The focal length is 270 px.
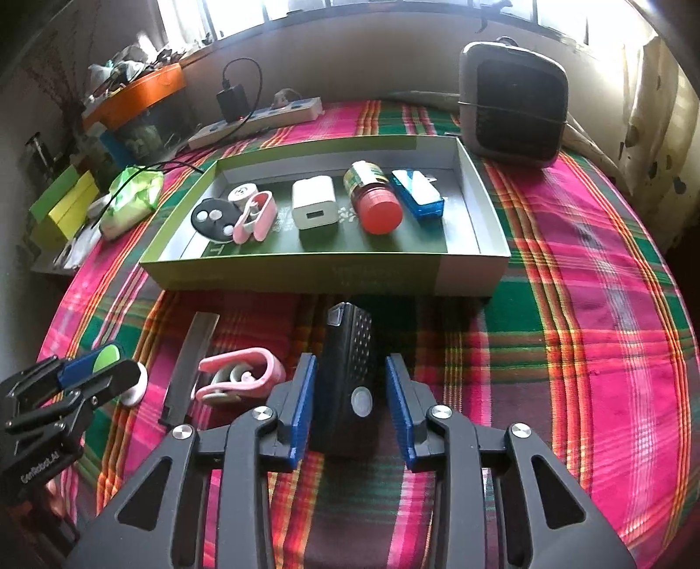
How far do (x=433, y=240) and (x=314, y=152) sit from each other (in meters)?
0.140

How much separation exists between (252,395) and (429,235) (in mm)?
146

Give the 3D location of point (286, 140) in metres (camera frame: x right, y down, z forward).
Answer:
(-0.086, -0.212, 0.323)

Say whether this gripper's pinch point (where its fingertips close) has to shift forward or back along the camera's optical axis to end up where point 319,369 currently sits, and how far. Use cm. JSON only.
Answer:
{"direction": "back", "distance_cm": 1.8}

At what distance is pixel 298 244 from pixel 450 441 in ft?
0.518

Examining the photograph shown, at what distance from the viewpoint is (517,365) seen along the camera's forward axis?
0.116 metres

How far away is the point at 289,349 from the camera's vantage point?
0.141 m

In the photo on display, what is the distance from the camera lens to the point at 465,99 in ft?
0.635

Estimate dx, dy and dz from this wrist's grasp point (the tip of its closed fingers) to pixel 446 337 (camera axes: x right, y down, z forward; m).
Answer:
(0.050, -0.014, 0.004)

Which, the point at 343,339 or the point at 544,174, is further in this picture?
the point at 544,174

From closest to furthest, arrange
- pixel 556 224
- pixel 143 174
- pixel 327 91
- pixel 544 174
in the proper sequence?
pixel 556 224 < pixel 544 174 < pixel 143 174 < pixel 327 91

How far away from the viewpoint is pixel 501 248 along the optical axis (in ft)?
0.407

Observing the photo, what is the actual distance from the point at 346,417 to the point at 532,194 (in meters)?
0.241

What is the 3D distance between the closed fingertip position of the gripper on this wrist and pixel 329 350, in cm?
2.3

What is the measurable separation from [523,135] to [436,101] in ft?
0.718

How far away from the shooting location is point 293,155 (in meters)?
0.228

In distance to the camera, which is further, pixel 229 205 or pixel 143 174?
pixel 143 174

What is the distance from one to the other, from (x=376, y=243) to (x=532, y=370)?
12.4cm

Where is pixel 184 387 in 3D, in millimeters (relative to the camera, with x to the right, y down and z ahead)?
(-92, 53, 125)

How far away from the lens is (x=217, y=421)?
0.121 m

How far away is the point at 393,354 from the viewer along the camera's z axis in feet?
0.376

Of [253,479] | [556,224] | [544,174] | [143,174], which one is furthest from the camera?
[143,174]

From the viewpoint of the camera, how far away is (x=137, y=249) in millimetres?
233

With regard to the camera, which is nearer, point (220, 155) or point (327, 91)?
point (220, 155)

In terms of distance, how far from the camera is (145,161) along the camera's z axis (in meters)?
0.443

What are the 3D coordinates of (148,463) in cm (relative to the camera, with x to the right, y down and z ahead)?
(-5.5, 4.7, 4.7)

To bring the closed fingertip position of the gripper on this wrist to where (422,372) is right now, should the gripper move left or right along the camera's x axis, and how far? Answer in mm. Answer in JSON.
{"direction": "right", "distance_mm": 35}
